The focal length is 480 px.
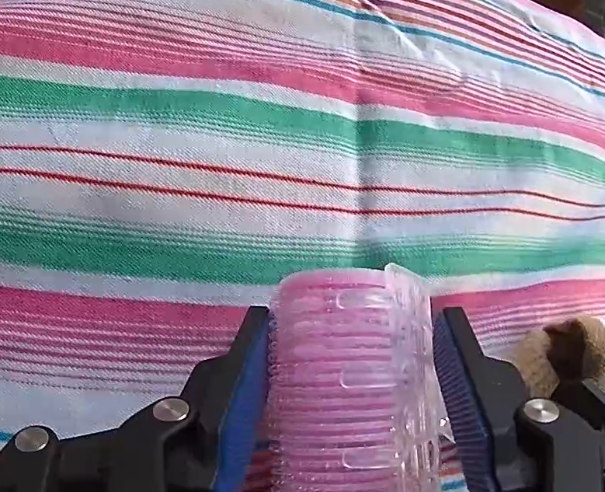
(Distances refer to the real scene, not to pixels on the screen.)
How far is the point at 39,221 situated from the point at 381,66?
0.414 ft

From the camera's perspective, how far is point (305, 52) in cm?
15.4

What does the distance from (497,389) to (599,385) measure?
3.03 inches

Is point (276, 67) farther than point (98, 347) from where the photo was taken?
Yes

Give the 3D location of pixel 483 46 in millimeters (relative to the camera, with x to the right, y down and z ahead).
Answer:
(80, -88, 189)

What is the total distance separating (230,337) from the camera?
0.126m

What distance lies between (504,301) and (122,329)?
0.125 meters

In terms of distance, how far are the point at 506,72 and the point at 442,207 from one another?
3.28 inches

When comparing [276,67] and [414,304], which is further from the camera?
[276,67]

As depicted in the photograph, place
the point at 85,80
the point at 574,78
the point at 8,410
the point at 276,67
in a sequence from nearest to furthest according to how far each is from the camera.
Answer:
the point at 8,410 → the point at 85,80 → the point at 276,67 → the point at 574,78

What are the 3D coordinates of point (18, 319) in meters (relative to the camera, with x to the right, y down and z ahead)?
(-0.073, 0.021, 0.107)

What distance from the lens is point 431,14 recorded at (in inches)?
7.11

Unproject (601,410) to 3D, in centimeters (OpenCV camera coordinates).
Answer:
(8.5, 5.1, 11.5)

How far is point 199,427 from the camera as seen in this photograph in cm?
8.0

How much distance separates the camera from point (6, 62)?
11.6 centimetres

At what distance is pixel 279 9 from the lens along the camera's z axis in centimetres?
15.4

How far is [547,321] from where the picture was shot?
0.164m

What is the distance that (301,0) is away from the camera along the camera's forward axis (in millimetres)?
159

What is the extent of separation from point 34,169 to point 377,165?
106mm

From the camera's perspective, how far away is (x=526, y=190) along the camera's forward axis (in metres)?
0.173

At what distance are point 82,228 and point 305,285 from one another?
2.39 inches

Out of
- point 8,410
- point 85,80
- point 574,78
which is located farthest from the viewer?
point 574,78
